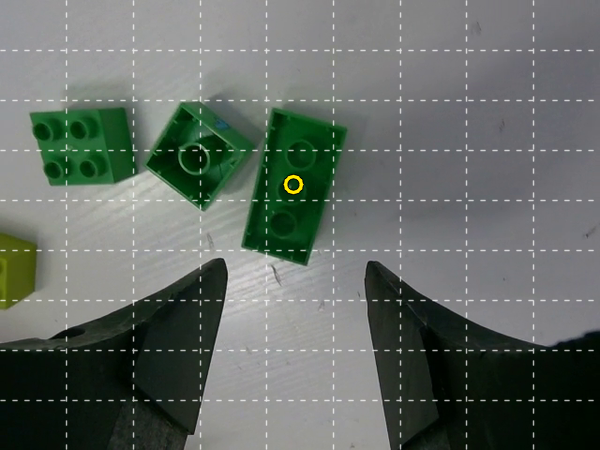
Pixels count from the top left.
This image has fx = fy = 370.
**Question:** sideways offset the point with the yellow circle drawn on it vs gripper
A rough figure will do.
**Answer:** 1 mm to the left

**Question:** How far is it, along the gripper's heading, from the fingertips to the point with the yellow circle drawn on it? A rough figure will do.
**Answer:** 34 mm

